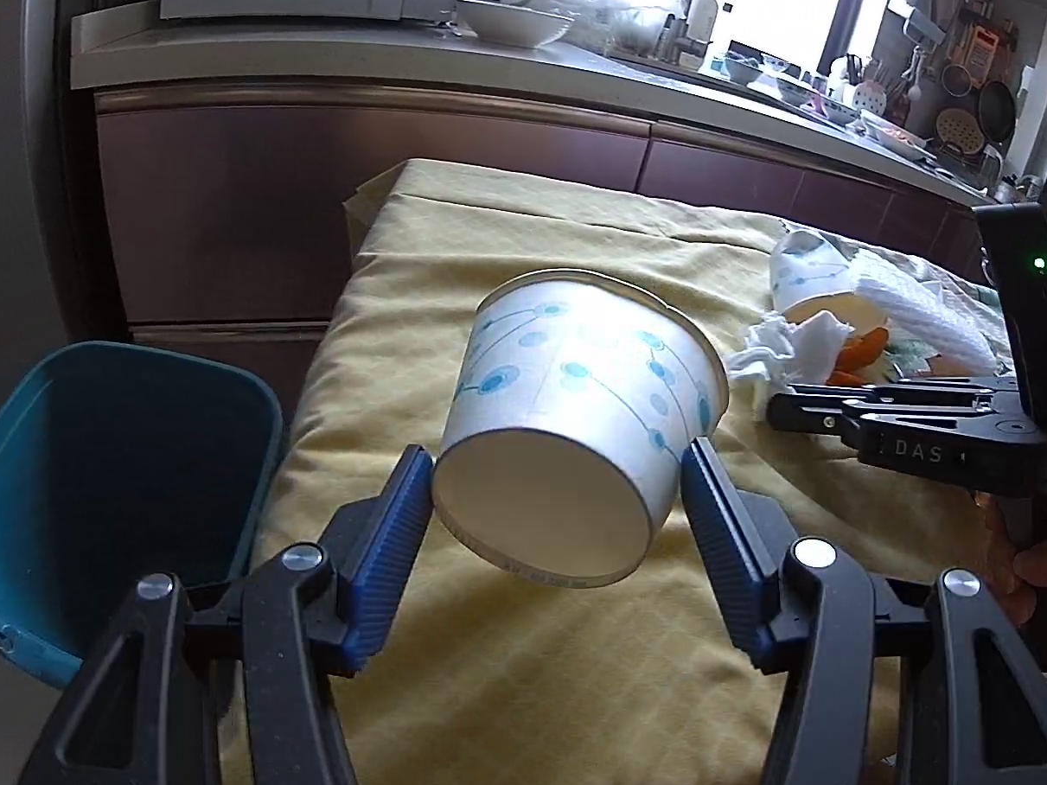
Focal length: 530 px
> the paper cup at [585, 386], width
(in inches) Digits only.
2.2
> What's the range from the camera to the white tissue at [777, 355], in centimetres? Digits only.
26.9
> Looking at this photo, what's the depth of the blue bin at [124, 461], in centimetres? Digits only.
26.5
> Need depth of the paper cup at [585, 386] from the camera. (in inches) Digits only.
4.5
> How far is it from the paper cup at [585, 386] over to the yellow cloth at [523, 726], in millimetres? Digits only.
98
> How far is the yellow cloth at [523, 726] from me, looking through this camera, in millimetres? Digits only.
114
